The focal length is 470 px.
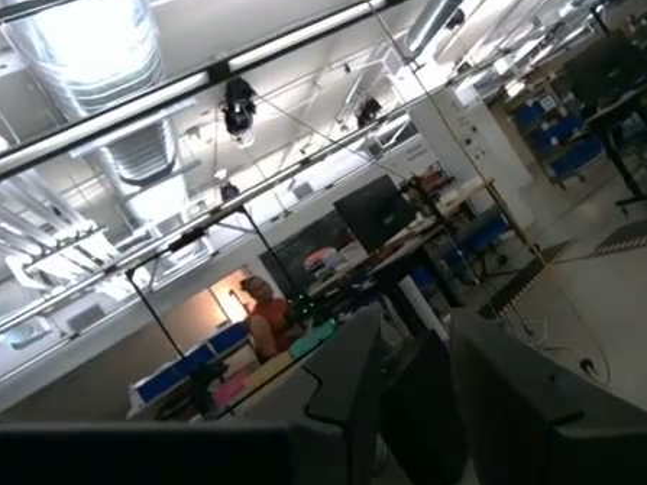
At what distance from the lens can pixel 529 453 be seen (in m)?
0.060

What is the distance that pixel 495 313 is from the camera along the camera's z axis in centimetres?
358.7

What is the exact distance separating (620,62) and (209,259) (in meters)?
4.232

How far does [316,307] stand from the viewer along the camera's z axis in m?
3.074

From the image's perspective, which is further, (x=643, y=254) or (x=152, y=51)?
(x=643, y=254)

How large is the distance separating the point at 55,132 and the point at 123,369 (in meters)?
2.931

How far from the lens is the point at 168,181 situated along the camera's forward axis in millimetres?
4573

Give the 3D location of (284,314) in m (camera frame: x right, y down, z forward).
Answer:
(-0.266, 0.514, 3.374)

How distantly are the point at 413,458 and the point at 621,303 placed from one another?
1562 millimetres

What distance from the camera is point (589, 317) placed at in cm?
270.9

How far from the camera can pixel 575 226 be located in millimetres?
4499

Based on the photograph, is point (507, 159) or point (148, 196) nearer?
point (148, 196)

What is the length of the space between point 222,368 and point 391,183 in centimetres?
168.6

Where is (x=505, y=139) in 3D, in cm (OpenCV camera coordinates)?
(211.8, -119.3, 524.0)

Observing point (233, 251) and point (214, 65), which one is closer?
point (214, 65)

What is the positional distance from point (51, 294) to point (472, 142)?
15.336 feet

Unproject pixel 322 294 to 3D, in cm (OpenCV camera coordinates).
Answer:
(0.0, 34.9, 315.9)

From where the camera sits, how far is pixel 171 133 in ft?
11.679

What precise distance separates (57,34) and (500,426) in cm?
254.4

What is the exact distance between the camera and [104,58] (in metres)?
2.429

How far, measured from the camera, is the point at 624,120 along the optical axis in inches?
146.57

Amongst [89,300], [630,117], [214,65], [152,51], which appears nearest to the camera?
[152,51]

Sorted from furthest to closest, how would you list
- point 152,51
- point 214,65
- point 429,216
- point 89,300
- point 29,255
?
1. point 89,300
2. point 29,255
3. point 429,216
4. point 214,65
5. point 152,51
